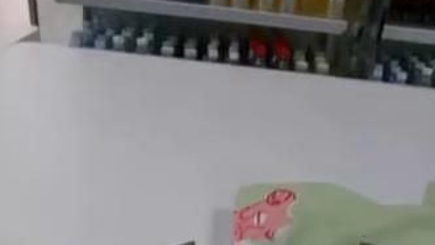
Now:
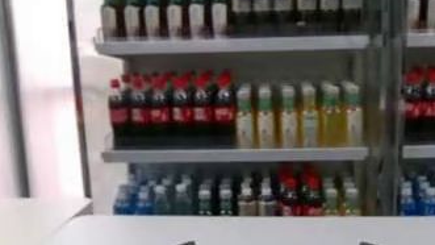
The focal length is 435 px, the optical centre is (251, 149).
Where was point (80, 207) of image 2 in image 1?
[25, 33]
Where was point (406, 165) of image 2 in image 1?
[381, 47]
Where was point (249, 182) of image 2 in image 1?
[216, 44]
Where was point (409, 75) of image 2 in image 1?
out of view
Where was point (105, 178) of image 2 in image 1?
[57, 21]
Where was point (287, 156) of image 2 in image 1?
[260, 19]
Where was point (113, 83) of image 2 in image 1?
out of view
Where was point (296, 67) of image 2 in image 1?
out of view
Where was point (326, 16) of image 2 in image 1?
out of view
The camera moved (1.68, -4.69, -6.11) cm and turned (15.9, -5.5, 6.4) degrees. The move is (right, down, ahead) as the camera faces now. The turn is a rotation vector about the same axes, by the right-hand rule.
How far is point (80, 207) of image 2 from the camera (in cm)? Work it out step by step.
In image 1: (25, 33)
Lens distortion: small
Without the rotation = (25, 33) rotated by (-15.9, 5.5, -6.4) degrees = (77, 180)
Disparity in y = 180 - 207 = -27 px
Pixels from centre = 180 - 149 = 31 px
Depth = (focal length * move down - pixels from centre * move ahead) / disparity = (435 * (-4.69) - 31 * (-6.11)) / (-27) = (-2040.15 - (-189.41)) / (-27) = -1850.74 / (-27) = 68.5 cm
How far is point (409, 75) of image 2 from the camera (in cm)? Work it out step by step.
In image 1: out of view, so can't triangulate
Depth ≈ 142.1 cm
